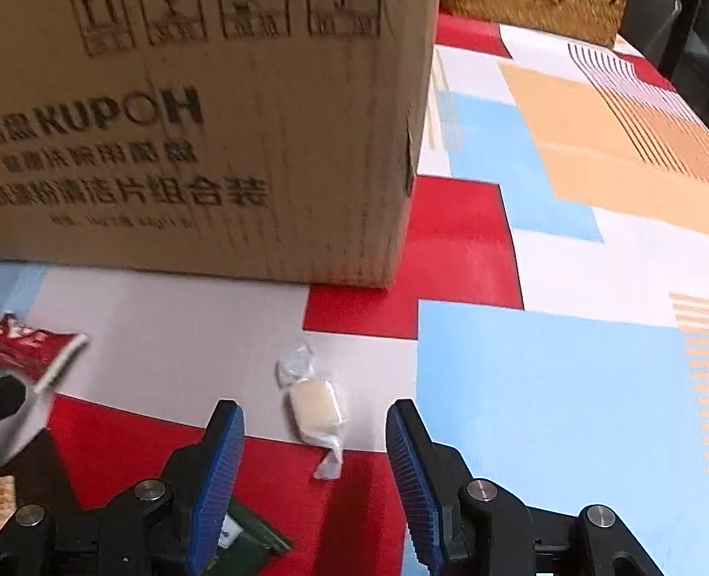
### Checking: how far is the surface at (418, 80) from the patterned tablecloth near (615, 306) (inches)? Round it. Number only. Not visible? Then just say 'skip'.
6

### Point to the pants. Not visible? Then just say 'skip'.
skip

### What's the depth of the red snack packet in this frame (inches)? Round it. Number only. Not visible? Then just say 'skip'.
5

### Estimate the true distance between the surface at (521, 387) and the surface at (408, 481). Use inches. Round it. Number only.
3

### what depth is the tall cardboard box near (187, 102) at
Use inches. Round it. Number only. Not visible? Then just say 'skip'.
4

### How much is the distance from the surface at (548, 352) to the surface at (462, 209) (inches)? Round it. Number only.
3

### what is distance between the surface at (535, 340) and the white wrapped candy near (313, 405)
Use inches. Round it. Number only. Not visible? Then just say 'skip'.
4

